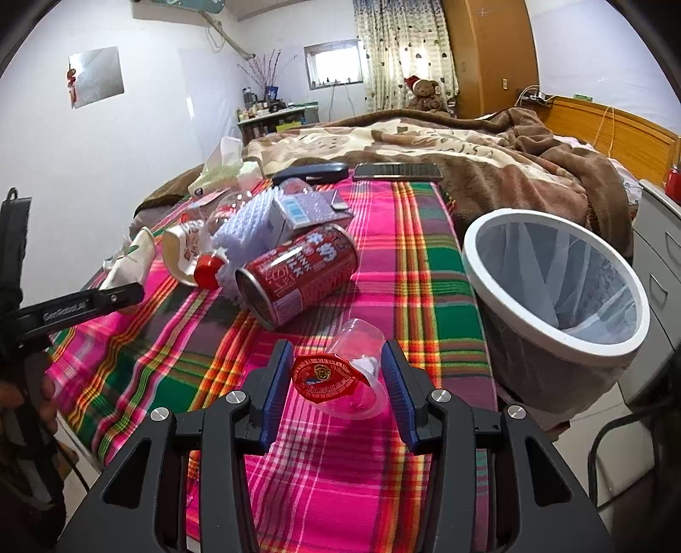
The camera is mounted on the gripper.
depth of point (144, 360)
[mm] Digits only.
174

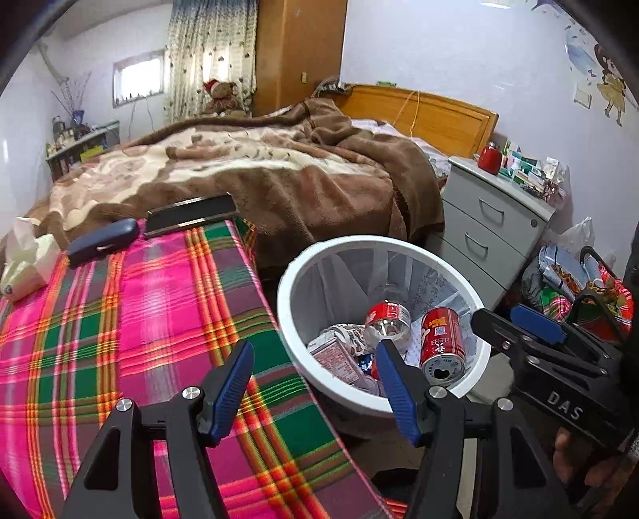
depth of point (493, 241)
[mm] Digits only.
636

